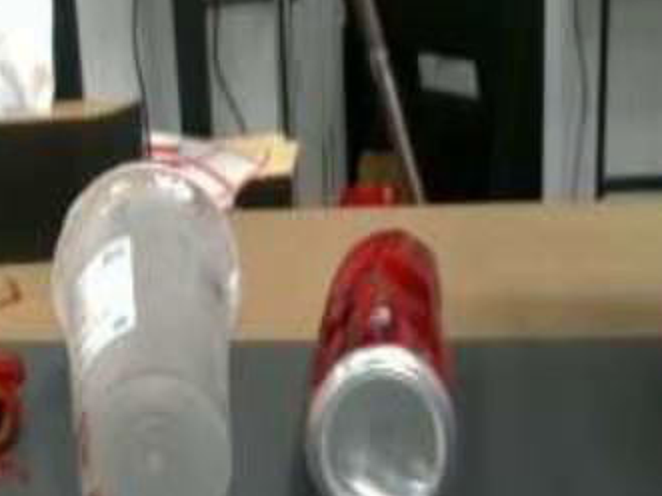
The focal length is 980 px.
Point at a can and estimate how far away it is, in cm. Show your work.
Pixel: (385, 367)
Edges: (311, 380), (451, 380)
Size in the image = 451 - 311 = 140 px
True size ~ 5.4 cm
Depth = focal length * true size / size in the image = 980 * 5.4 / 140 = 37.8 cm
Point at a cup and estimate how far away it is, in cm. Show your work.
Pixel: (145, 257)
Edges: (71, 357), (229, 357)
Size in the image = 229 - 71 = 158 px
True size ~ 6.4 cm
Depth = focal length * true size / size in the image = 980 * 6.4 / 158 = 39.7 cm
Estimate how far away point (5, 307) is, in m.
0.641
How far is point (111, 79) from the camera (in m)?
1.151
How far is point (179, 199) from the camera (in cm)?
46.8
